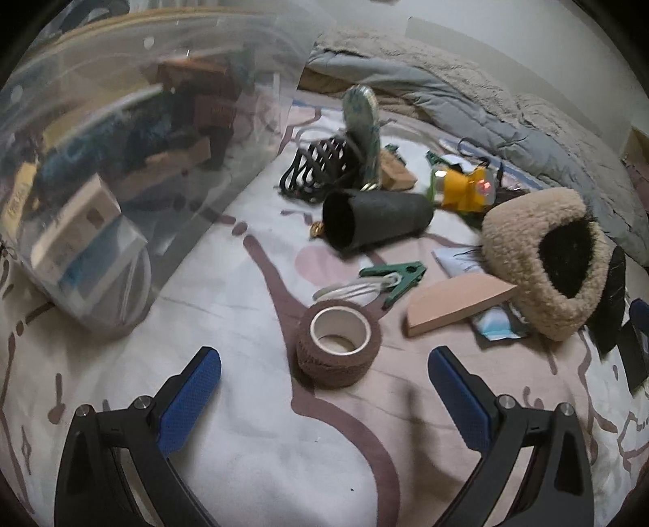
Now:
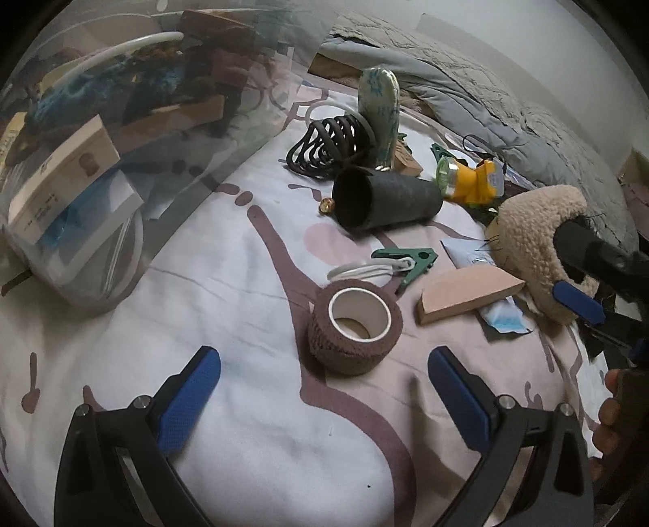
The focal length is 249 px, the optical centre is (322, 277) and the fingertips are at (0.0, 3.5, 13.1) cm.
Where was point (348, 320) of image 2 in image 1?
[334, 336]
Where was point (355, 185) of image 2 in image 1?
[340, 208]
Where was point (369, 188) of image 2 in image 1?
[351, 211]
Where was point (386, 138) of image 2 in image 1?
[370, 156]
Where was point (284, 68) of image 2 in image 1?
[273, 93]
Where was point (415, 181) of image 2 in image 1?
[401, 197]
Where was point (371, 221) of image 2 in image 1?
[358, 240]
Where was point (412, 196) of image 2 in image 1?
[397, 212]
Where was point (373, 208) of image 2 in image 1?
[357, 229]
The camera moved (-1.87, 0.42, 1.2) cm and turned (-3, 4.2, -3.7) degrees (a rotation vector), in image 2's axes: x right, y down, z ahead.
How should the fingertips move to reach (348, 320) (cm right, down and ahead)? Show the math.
Match in image 1: (334, 336)
Lens distortion: small
With the camera's turn undone = (334, 336) rotated by (3, -4.2, 3.7) degrees = (312, 322)
Shift in x = 312 − 348 = -36 px
Pixels from centre = 312 − 322 = -10 px
Depth = (focal length × move right − pixels from centre × move ahead) ÷ shift = (249 × (-1.87) − (-10) × 1.2) ÷ (-36) = (-465.63 − (-12)) ÷ (-36) = -453.63 ÷ (-36) = 12.6 cm
Right of the camera = (x − centre x) × depth ÷ focal length = (348 − 322) × 12.6 ÷ 249 = 1.3 cm
Down from the camera = (y − centre y) × depth ÷ focal length = (320 − 277) × 12.6 ÷ 249 = 2.2 cm
Offset = (right, down, depth) − fingertips = (1.3, 2.2, 12.6) − (0.0, 3.5, 13.1) = (1.3, -1.3, -0.5) cm
Is that point where the fingertips would close? maybe
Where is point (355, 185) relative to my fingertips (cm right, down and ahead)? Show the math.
Match in image 1: (340, 208)
Lens distortion: small
With the camera's turn undone = (340, 208) rotated by (3, -4.2, 3.7) degrees = (327, 195)
Shift in x = 327 − 355 = -28 px
Pixels from centre = 327 − 322 = 5 px
Depth = (focal length × move right − pixels from centre × move ahead) ÷ shift = (249 × (-1.87) − 5 × 1.2) ÷ (-28) = (-465.63 − 6) ÷ (-28) = -471.63 ÷ (-28) = 16.8 cm
Right of the camera ≈ 2.4 cm
Down from the camera ≈ -6.6 cm
Offset = (right, down, depth) − fingertips = (2.4, -6.6, 16.8) − (0.0, 3.5, 13.1) = (2.4, -10.1, 3.7) cm
Is that point where the fingertips would close? no
